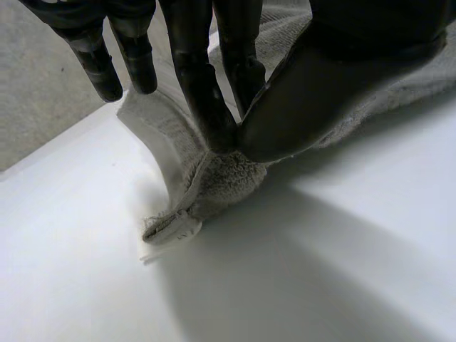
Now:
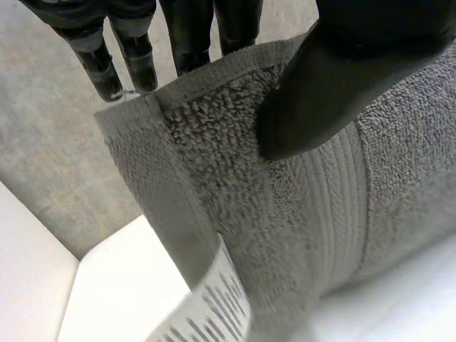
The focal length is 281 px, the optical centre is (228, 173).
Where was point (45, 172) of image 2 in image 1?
out of view
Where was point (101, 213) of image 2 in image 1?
out of view
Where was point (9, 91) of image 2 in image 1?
out of view
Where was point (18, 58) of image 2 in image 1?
out of view
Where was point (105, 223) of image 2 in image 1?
out of view
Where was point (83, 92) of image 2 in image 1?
out of view
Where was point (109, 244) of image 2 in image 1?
out of view
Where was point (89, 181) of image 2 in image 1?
out of view
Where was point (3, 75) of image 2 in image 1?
out of view
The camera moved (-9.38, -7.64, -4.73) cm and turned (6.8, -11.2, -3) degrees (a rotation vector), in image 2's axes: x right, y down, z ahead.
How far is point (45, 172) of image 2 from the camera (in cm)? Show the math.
Match in image 1: out of view, so can't triangulate
Depth ~ 60.4 cm
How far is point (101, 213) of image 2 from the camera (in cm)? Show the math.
Match in image 1: out of view, so can't triangulate
Depth ~ 66.3 cm
